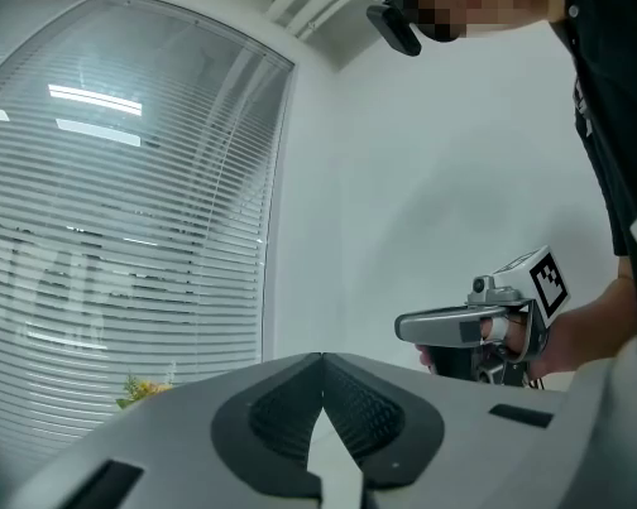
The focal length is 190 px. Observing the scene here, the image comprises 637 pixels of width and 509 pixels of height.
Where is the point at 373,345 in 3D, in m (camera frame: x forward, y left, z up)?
(0.558, -0.174, -0.291)

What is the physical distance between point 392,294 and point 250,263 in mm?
423

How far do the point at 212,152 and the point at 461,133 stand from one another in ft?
2.481

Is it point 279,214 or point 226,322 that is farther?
point 279,214

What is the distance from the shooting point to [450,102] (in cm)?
48.1

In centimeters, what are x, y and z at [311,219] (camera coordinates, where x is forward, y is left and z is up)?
(65.5, 2.5, 12.3)

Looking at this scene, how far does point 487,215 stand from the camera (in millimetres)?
384

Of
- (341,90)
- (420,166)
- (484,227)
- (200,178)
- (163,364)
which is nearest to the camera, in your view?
(163,364)

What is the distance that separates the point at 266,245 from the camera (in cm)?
53.8

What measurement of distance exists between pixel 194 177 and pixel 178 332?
0.386m

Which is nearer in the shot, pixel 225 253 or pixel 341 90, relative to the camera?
pixel 225 253

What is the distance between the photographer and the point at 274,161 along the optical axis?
60.8 centimetres

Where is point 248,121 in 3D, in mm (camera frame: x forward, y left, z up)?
(570, 246, 460)

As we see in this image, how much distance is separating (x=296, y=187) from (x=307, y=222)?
13.1 centimetres

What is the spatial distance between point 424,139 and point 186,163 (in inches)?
29.09

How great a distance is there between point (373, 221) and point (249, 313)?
495 mm

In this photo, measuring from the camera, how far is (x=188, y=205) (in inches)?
16.71

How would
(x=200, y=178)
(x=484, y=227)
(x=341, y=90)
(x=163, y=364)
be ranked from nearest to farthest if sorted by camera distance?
(x=163, y=364) < (x=484, y=227) < (x=200, y=178) < (x=341, y=90)

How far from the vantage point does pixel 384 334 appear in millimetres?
538

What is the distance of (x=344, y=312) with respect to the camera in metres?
0.669

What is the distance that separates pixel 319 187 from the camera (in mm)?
708

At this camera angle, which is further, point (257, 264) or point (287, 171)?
point (287, 171)

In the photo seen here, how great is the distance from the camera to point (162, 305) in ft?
1.153
